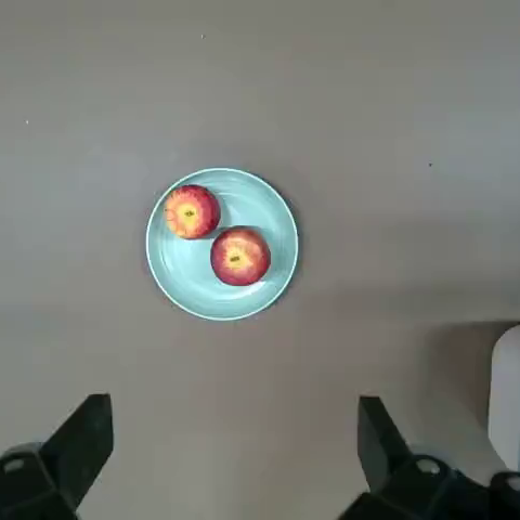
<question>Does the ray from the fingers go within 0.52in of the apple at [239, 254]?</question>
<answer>no</answer>
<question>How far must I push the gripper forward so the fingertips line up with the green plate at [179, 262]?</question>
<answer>16.4in</answer>
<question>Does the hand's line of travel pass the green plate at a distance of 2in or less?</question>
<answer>no</answer>
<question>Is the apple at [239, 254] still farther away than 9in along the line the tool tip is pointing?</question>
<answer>yes</answer>
